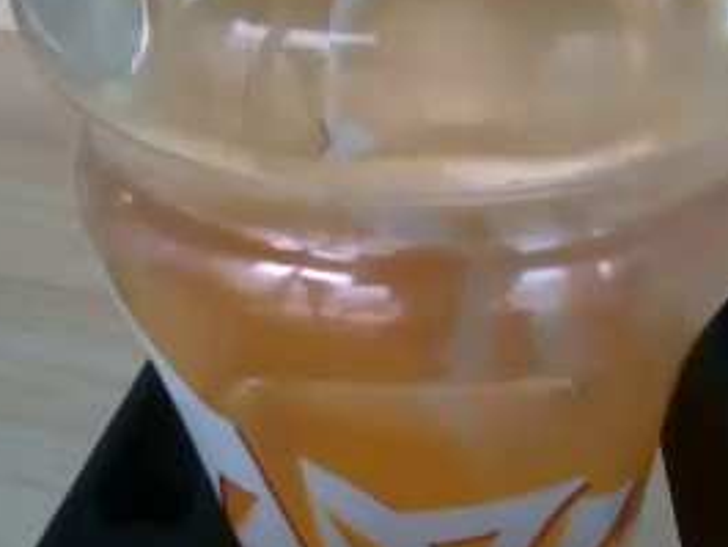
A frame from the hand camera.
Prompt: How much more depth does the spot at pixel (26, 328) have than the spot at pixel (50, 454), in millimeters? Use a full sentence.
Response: Along the optical axis, the spot at pixel (26, 328) is offset behind the spot at pixel (50, 454) by 47 mm.

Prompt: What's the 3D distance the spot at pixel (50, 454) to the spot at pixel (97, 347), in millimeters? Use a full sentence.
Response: The real-world distance between the spot at pixel (50, 454) and the spot at pixel (97, 347) is approximately 46 mm.

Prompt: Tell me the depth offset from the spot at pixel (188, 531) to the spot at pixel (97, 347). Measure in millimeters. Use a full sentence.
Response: Subtracting the depth of the spot at pixel (188, 531) from that of the spot at pixel (97, 347) gives 207 mm.

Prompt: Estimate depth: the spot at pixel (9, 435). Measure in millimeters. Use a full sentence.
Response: Seen from the camera, the spot at pixel (9, 435) lies at a depth of 257 mm.

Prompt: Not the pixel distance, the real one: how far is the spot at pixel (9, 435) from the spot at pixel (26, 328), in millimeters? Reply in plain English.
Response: Straight-line distance, the spot at pixel (9, 435) to the spot at pixel (26, 328): 50 mm.

